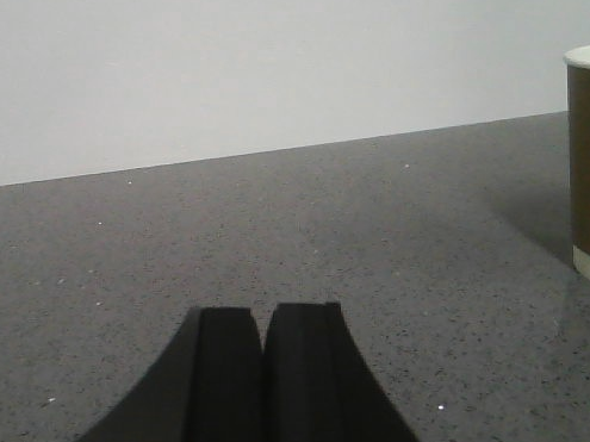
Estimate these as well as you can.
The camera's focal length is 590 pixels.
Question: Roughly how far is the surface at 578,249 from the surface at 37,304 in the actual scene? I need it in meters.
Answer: 0.35

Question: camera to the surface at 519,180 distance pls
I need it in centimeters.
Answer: 54

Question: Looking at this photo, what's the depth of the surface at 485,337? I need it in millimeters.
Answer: 326

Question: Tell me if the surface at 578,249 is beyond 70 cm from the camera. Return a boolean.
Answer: false

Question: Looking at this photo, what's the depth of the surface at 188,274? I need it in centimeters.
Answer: 42

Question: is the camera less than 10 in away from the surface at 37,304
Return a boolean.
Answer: false

